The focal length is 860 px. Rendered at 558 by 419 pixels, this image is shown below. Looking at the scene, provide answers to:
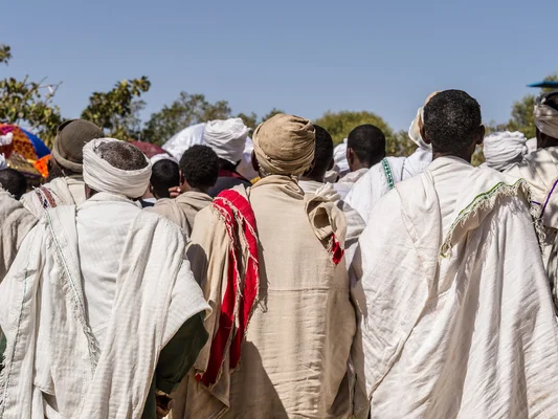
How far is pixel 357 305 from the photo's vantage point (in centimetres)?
434

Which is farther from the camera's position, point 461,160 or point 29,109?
point 29,109

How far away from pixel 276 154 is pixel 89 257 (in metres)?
1.09

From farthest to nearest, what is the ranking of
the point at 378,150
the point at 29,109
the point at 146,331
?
the point at 29,109 → the point at 378,150 → the point at 146,331

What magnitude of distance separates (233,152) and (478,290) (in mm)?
3710

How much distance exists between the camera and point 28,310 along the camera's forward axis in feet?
12.1

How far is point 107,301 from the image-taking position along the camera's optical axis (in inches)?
146

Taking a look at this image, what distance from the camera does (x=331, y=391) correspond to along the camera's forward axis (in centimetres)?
433

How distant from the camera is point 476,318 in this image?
159 inches

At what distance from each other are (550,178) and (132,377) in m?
3.11

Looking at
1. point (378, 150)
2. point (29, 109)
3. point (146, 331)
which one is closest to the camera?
point (146, 331)

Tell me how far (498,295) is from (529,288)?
144 millimetres

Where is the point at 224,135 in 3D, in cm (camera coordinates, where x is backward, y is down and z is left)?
(-731, -63, 46)

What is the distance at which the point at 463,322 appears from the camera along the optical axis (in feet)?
13.3

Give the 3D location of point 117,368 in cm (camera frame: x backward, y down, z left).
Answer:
(-364, 67, 68)

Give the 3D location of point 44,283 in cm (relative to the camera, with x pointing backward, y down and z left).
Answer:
(-371, 32, 101)

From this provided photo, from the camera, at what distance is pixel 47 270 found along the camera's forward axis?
3.72m

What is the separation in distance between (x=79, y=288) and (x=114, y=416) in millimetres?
562

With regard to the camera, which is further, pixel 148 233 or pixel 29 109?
pixel 29 109

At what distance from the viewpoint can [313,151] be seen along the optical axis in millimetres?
4402

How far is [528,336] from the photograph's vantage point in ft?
13.2

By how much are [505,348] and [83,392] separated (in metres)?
1.93
